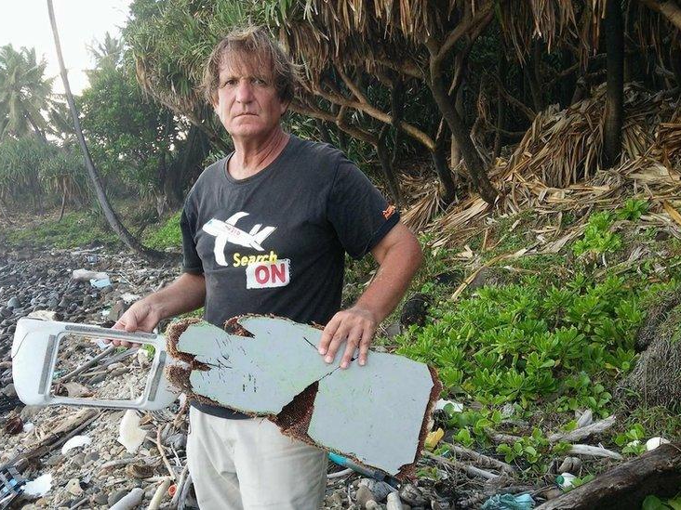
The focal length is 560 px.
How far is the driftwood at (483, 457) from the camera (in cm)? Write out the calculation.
Edges: (445, 445), (514, 471)
Real span ≈ 32.0 cm
Span in the image = sqrt((514 - 445)^2 + (471 - 445)^2) = 74 px
Depth = focal length * real span / span in the image = 560 * 32.0 / 74 = 242.2 cm
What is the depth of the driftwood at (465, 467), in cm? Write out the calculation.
Edges: (423, 454), (496, 478)
Real span ≈ 32.8 cm
Span in the image = sqrt((496 - 423)^2 + (478 - 454)^2) = 77 px
Depth = focal length * real span / span in the image = 560 * 32.8 / 77 = 238.5 cm
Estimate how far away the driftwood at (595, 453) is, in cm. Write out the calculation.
Edges: (567, 450), (622, 457)
Real span ≈ 22.5 cm
Span in the image = sqrt((622 - 567)^2 + (457 - 450)^2) = 55 px
Depth = focal length * real span / span in the image = 560 * 22.5 / 55 = 229.1 cm
